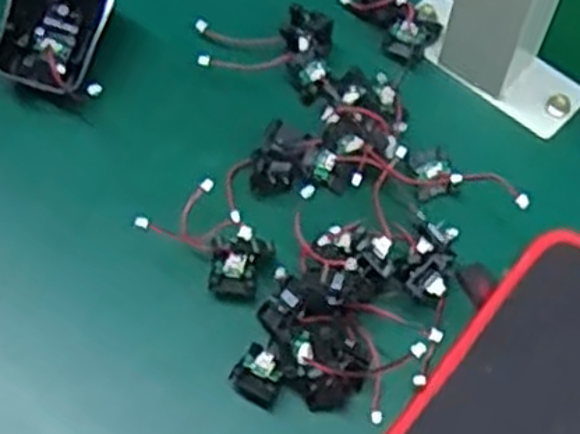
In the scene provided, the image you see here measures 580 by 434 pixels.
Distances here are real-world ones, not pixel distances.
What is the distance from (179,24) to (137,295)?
0.468 feet

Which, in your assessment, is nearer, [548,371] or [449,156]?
[548,371]

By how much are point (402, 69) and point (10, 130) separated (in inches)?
7.58

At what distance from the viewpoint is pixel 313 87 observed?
47.5 cm

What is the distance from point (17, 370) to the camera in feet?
1.366

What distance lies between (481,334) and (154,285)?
14.7 centimetres

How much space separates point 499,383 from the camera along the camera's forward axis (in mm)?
407

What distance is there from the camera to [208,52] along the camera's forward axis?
0.486 m

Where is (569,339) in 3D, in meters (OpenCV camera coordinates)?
(0.121, 0.053, 0.416)

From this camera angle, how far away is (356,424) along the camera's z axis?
40.2 centimetres

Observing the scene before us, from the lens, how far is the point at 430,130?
47.1cm

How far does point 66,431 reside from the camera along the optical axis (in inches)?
15.81

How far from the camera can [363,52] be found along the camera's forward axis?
1.618 feet

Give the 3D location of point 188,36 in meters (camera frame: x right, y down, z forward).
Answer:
(-0.050, -0.089, 0.488)

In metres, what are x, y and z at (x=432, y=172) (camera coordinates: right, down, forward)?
(0.066, -0.021, 0.449)

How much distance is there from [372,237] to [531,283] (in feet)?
0.249

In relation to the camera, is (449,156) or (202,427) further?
(449,156)

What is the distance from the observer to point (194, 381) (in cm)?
41.6

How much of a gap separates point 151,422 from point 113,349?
3.8 cm

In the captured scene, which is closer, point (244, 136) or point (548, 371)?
point (548, 371)

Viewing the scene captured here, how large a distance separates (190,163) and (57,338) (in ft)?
0.338
